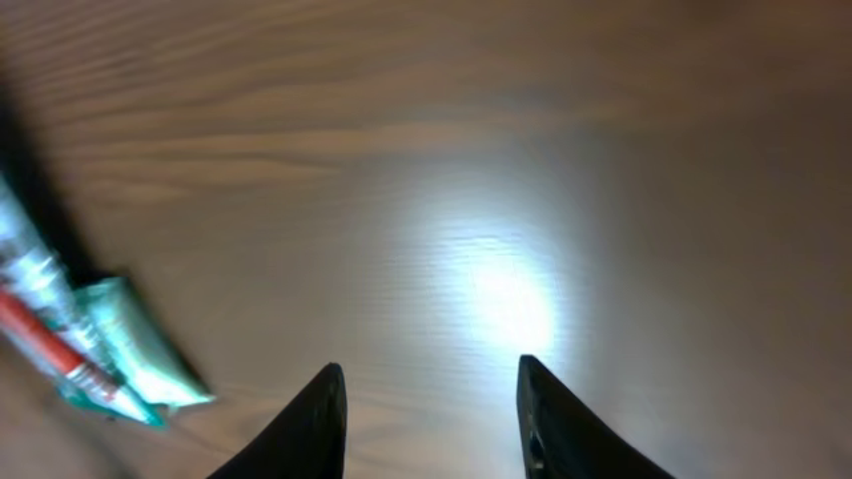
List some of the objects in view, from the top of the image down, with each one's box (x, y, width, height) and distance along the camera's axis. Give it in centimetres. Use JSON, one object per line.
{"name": "green plastic packet", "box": [75, 277, 139, 131], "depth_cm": 34.7}
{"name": "red and white tube", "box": [0, 289, 150, 134], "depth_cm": 36.4}

